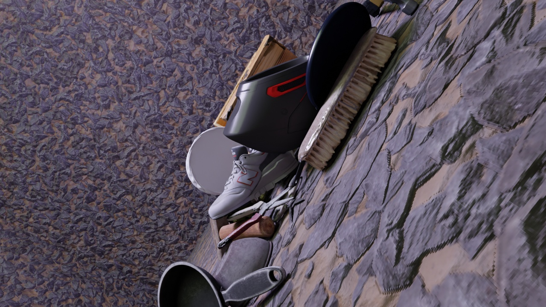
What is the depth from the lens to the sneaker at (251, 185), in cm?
89.9
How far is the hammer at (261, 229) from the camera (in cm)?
90.8
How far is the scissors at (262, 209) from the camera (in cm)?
80.2
